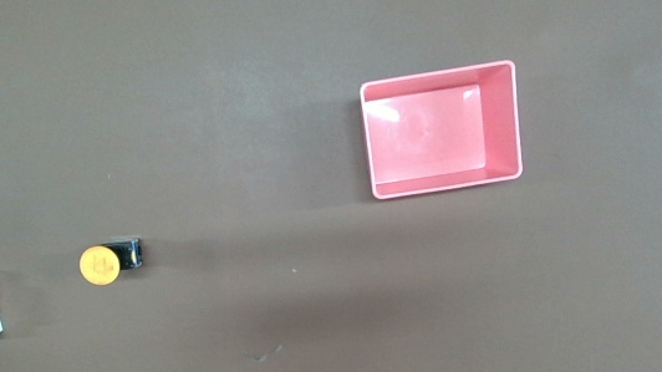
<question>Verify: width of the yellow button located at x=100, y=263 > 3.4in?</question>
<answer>no</answer>
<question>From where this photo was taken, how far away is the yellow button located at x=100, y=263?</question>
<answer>Roughly 467mm from the viewpoint.</answer>
